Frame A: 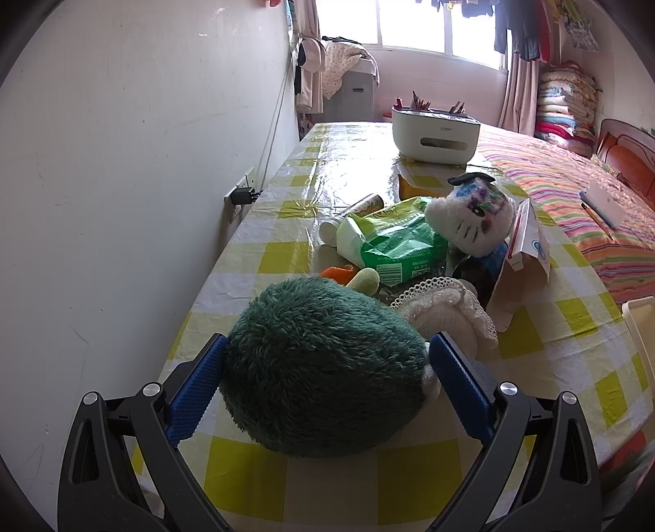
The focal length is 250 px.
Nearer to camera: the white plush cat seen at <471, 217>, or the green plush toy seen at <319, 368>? the green plush toy
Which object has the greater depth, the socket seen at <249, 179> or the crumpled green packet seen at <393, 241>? the socket
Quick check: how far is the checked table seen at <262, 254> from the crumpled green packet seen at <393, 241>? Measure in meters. 0.148 m
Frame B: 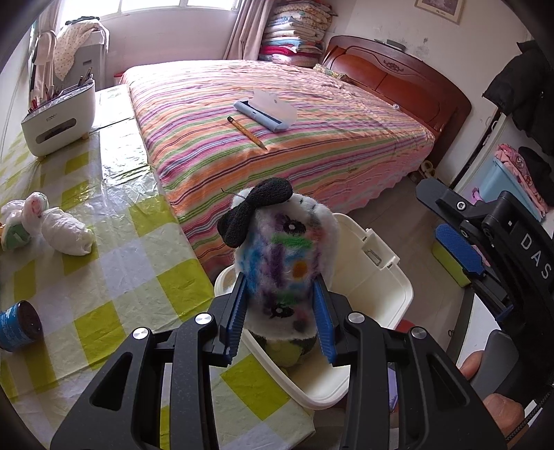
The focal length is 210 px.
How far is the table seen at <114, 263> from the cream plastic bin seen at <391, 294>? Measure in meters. 0.355 m
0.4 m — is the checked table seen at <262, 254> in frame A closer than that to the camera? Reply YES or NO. YES
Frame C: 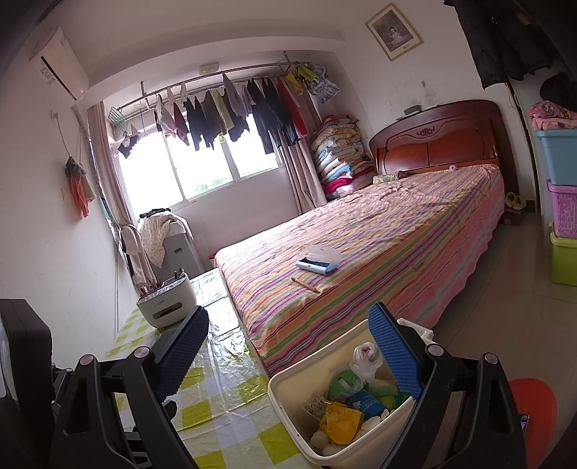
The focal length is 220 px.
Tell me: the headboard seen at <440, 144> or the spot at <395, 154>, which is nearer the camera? the headboard seen at <440, 144>
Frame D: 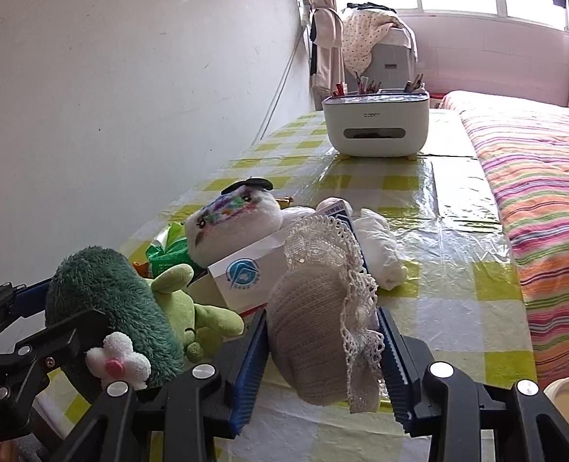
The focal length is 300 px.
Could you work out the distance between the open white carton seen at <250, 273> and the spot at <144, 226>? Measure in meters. 0.359 m
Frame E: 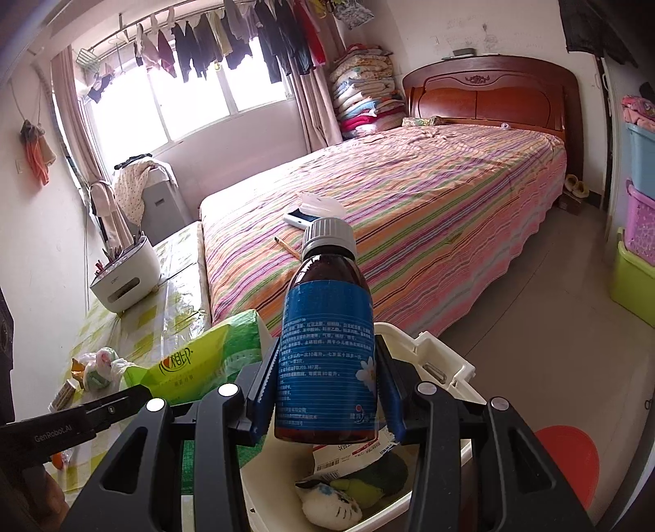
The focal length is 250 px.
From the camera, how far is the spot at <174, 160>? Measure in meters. 2.086 m
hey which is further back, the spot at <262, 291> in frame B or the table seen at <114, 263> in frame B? the table seen at <114, 263> in frame B
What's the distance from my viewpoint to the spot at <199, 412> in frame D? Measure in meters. 0.063 m
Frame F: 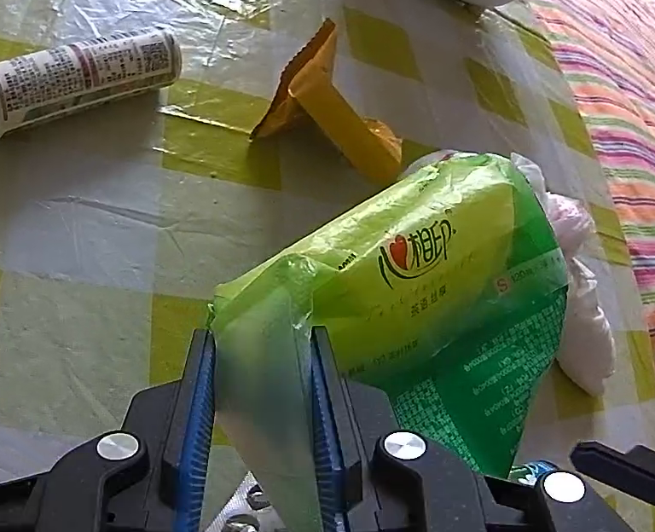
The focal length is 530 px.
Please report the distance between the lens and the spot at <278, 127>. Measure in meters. 0.233 m
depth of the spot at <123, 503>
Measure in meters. 0.069 m
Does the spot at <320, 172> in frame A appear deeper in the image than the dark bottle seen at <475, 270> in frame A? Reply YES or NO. YES
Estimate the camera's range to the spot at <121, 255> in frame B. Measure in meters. 0.184 m
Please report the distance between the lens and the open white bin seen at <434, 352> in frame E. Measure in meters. 0.220 m
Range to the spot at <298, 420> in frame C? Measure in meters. 0.278 m
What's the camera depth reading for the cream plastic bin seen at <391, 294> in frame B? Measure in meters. 0.266 m
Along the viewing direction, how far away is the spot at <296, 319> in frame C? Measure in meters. 0.472 m
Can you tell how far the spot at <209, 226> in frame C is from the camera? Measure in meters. 2.790 m
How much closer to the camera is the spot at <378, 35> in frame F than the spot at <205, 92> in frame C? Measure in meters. 1.716 m
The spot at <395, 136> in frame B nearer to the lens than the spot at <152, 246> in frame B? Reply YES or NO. NO
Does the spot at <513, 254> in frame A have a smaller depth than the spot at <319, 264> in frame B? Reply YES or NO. NO
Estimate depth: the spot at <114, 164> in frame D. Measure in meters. 0.629 m
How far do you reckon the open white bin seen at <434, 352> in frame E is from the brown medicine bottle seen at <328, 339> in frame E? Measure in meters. 0.172 m
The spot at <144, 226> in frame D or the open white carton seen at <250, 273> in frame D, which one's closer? the open white carton seen at <250, 273> in frame D
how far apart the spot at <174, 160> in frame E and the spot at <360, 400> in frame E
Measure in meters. 2.884 m
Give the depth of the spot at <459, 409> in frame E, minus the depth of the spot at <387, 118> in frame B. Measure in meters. -0.899 m
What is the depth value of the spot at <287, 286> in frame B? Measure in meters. 0.109 m
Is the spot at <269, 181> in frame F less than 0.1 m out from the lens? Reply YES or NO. NO
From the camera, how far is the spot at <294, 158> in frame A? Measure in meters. 0.557 m
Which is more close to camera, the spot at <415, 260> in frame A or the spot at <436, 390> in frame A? the spot at <436, 390> in frame A
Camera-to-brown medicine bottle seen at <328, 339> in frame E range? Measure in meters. 0.091 m
